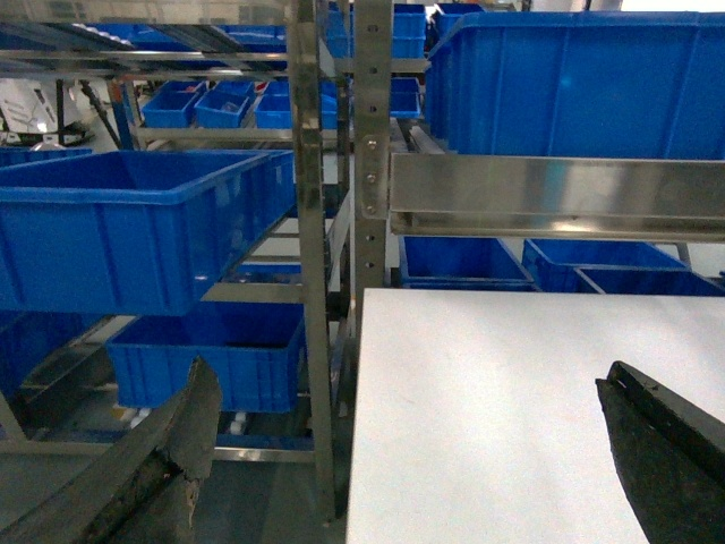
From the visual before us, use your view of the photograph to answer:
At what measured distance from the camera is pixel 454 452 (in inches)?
15.46

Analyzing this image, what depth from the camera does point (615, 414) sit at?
97 mm

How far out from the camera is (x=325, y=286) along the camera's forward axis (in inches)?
30.84

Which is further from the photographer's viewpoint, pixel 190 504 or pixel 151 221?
pixel 151 221

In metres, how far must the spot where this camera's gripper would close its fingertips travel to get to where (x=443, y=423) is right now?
0.345

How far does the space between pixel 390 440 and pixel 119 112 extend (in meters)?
1.403

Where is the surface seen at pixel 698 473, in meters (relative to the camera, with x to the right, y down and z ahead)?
(0.055, 0.033, 0.076)

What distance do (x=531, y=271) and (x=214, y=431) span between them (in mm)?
1593

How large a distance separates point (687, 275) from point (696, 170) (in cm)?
90.3

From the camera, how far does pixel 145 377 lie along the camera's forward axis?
1.069m

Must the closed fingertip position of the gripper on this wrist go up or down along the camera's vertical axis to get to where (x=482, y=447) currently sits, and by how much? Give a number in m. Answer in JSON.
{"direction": "down", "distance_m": 0.125}

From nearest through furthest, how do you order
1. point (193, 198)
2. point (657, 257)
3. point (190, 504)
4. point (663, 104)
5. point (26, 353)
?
point (190, 504), point (663, 104), point (193, 198), point (26, 353), point (657, 257)

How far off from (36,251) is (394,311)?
1.559 ft

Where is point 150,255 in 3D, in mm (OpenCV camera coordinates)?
(-290, -32, 591)

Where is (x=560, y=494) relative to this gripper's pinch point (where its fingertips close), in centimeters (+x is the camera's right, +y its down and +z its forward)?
(14.0, 14.9, 25.8)

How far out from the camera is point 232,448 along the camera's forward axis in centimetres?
103.0

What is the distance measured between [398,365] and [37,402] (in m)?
1.076

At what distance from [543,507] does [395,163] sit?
0.389m

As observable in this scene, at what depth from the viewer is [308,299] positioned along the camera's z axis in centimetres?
78.2

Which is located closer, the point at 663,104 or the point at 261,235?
the point at 663,104

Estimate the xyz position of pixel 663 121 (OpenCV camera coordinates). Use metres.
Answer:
(0.337, -0.184, 0.525)

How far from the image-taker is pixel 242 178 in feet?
2.788

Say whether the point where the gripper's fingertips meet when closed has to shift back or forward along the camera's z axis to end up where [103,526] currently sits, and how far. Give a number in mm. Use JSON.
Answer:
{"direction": "back", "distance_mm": 39}

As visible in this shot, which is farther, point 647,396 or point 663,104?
point 663,104

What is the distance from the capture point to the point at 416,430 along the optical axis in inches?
16.29

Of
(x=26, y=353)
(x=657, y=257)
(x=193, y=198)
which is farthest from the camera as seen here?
(x=657, y=257)

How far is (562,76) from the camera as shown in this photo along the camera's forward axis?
50.8 cm
